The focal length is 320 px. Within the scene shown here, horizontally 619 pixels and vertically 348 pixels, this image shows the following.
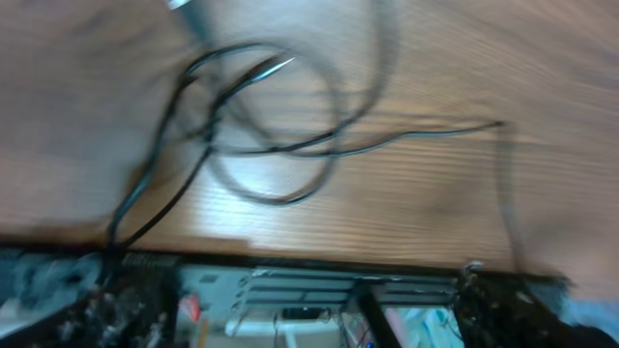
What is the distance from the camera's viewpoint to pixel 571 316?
2.027 feet

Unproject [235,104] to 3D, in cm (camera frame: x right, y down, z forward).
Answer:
(-6.4, -5.9, 26.8)

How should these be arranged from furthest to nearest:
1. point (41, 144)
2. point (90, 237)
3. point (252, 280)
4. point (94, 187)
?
point (252, 280) > point (90, 237) > point (94, 187) > point (41, 144)

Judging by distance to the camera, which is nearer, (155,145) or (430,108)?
(155,145)

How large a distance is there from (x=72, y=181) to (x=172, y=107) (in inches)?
4.28

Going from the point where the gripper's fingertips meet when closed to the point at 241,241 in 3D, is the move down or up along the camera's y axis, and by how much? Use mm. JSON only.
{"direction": "down", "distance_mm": 38}

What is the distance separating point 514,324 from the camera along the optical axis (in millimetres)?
68

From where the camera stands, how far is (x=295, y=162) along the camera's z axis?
308 millimetres

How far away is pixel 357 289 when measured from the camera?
39.2cm

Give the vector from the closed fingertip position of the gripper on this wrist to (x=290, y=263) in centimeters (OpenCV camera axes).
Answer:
(-2.2, 6.8, 26.5)

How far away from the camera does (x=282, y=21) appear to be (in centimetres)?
24.6

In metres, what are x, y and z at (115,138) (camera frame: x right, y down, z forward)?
(-0.160, -0.029, 0.257)

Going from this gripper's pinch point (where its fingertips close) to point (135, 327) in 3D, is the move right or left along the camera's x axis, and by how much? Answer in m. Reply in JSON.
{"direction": "left", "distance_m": 0.046}

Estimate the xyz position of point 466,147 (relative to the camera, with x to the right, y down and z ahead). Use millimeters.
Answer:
(175, -30, 351)

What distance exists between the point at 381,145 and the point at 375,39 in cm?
10.3

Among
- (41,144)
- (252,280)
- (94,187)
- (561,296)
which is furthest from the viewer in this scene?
(561,296)

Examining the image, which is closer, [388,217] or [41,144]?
[41,144]

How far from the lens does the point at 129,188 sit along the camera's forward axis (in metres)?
0.280

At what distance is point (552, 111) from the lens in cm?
35.8

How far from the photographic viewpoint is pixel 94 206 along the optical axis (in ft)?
0.918

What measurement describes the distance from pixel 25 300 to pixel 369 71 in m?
0.368

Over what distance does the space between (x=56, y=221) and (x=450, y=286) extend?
0.470 metres

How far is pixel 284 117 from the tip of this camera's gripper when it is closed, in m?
0.208

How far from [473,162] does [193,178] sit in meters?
0.308

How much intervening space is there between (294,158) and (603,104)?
377 millimetres

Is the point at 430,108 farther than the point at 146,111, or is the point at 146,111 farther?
the point at 430,108

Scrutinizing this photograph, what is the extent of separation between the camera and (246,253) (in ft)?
1.140
